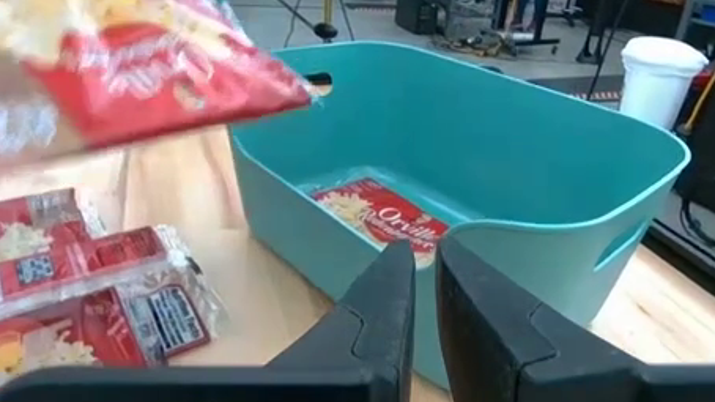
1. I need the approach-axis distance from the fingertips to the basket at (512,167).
265 millimeters
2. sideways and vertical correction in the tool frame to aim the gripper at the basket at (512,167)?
right by 87 millimeters, down by 78 millimeters
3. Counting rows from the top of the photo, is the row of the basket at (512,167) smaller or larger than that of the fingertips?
smaller
